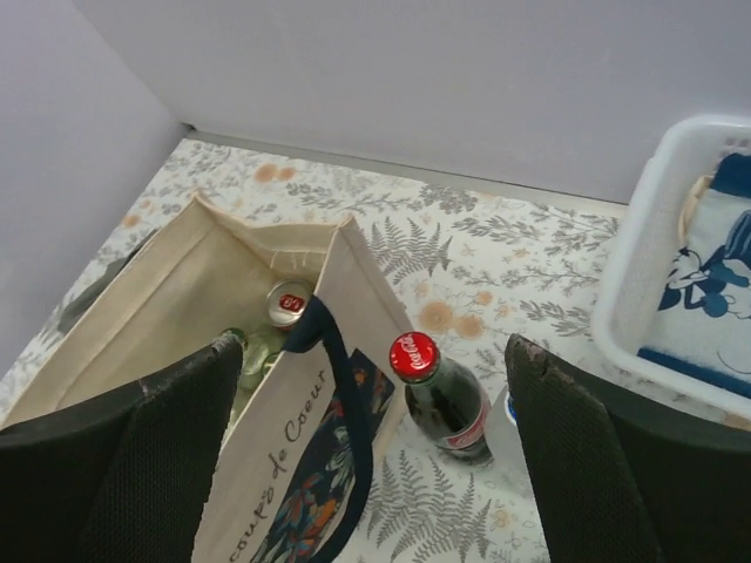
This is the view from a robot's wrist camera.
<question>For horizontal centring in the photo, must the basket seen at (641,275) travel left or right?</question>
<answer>left</answer>
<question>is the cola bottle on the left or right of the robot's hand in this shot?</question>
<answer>right</answer>
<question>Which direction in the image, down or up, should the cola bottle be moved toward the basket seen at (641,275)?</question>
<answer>up</answer>
